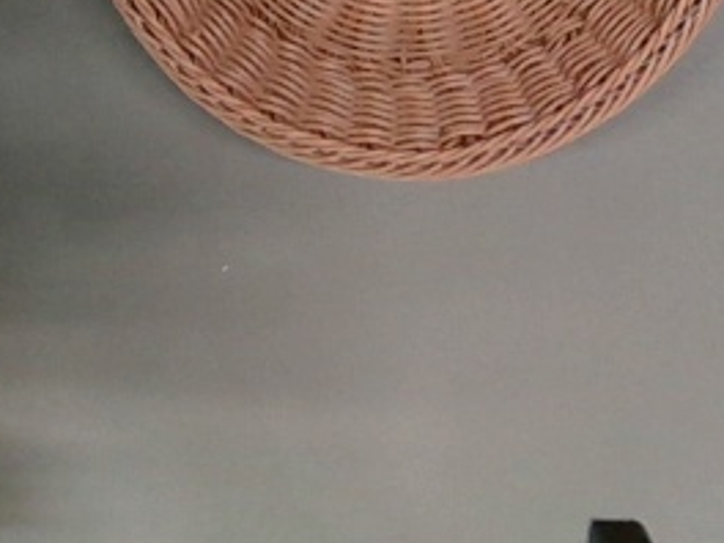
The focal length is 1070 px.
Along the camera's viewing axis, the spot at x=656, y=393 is 0.603 meters out.
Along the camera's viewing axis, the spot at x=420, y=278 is 0.580 meters out.
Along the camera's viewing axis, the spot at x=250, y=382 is 0.615 meters out.
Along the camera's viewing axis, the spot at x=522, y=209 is 0.558 meters out.
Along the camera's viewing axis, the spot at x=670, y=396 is 0.603 meters out.
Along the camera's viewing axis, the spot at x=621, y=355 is 0.593 meters out.
